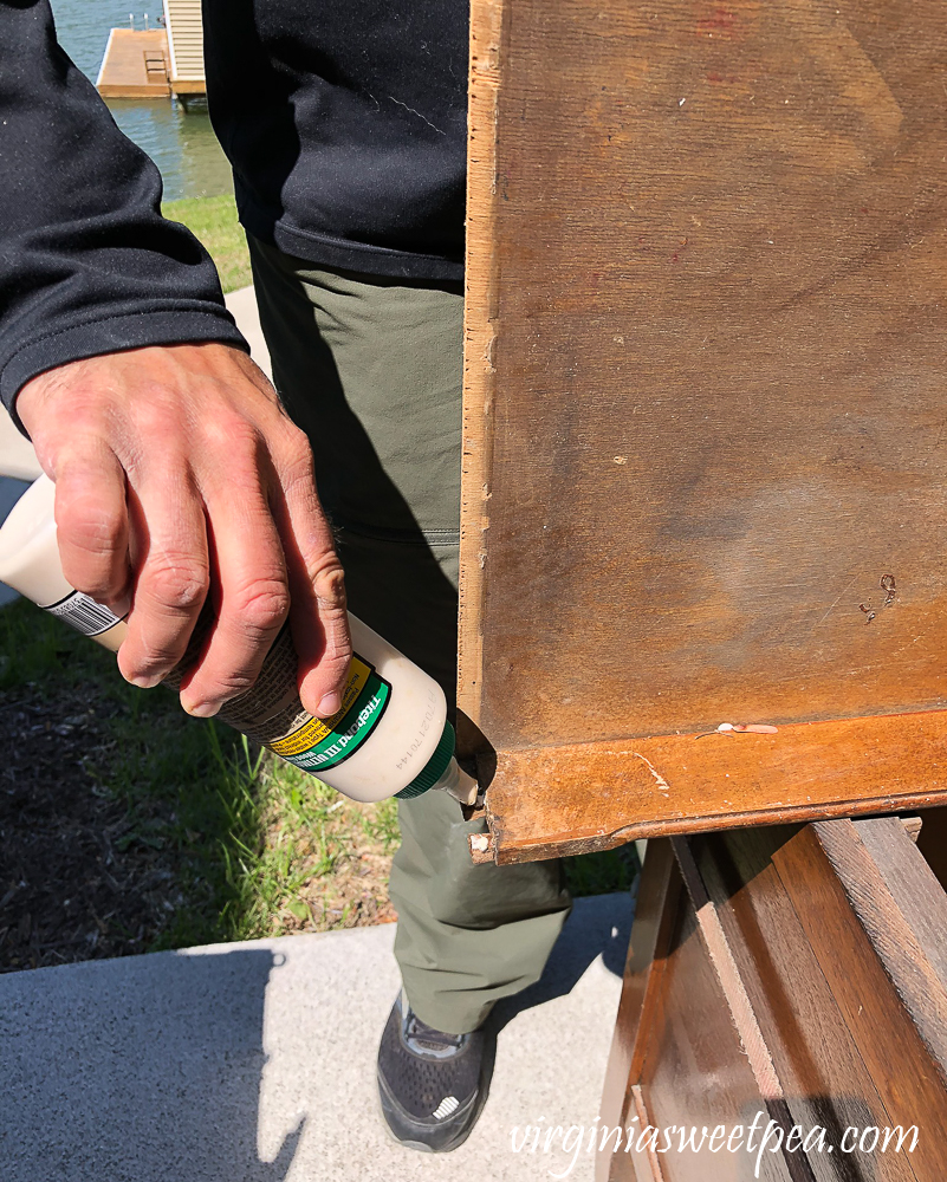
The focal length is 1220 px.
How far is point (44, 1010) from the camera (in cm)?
140.8
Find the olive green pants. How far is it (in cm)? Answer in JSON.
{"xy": [409, 589], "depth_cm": 112.6}
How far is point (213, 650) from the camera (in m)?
0.69
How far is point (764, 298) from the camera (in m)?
0.68
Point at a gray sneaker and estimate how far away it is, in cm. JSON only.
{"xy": [430, 1080], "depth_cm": 133.5}
